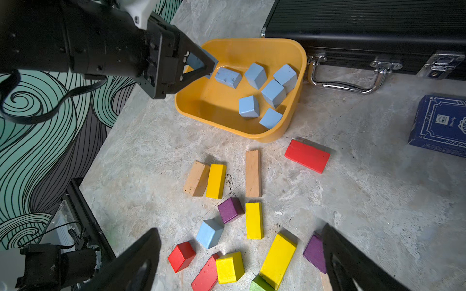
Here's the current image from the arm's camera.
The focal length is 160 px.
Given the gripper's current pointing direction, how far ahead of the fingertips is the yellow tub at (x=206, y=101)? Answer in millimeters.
~317 mm
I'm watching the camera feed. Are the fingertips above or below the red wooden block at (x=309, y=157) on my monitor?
below
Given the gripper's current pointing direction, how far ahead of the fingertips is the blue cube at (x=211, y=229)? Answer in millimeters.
~118 mm
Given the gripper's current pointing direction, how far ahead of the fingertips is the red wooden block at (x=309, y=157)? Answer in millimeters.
~154 mm
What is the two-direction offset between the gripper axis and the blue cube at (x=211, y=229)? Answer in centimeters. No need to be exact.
4 cm to the left, then 15 cm down
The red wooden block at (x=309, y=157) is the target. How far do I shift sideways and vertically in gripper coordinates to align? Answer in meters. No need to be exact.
0.11 m to the right, then 0.04 m down
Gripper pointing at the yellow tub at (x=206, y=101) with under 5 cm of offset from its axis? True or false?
false
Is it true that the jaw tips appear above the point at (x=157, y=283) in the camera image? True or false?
true
